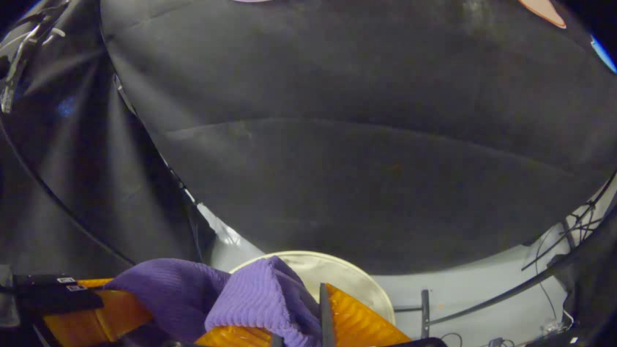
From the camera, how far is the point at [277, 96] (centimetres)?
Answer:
Approximately 43.0 centimetres
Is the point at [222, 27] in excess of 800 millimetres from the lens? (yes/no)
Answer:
No
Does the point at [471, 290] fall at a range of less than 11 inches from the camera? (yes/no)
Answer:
No
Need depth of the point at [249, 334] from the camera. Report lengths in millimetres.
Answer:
Approximately 83 millimetres
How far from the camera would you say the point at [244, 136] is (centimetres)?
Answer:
Approximately 50.9 centimetres
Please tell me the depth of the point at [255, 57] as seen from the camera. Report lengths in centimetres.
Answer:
Approximately 38.1 centimetres
